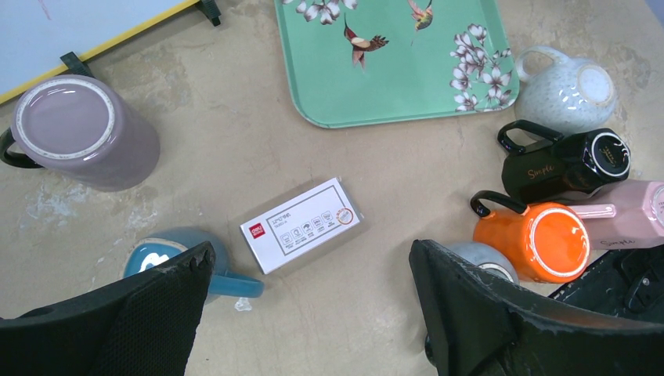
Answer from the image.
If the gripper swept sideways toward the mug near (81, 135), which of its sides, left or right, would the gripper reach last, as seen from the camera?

left

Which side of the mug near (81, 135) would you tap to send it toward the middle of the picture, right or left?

left

